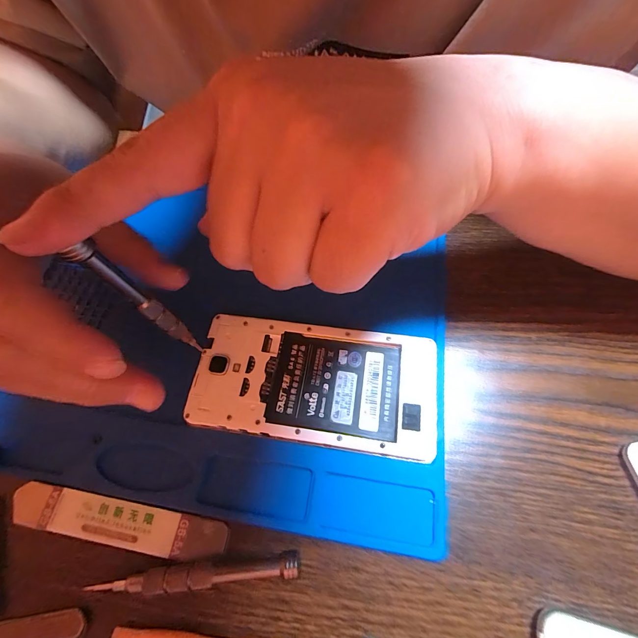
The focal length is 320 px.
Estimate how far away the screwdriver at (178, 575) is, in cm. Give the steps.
Edges: (84, 590), (300, 563)
Physical size across the line of sight ~ 10.5 cm
Size in the image = sqrt((300 - 84)**2 + (590 - 563)**2) = 218 px
Distance = focal length * physical size / size in the image = 320 * 10.5 / 218 = 15.4 cm
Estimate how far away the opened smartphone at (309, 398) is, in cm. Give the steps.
Edges: (198, 363), (437, 402)
Physical size across the line of sight ~ 14.3 cm
Size in the image = sqrt((437 - 198)**2 + (402 - 363)**2) = 242 px
Distance = focal length * physical size / size in the image = 320 * 14.3 / 242 = 18.9 cm
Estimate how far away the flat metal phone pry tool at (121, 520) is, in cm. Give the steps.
Edges: (12, 500), (225, 548)
Physical size across the line of sight ~ 11.5 cm
Size in the image = sqrt((225 - 12)**2 + (548 - 500)**2) = 218 px
Distance = focal length * physical size / size in the image = 320 * 11.5 / 218 = 16.9 cm
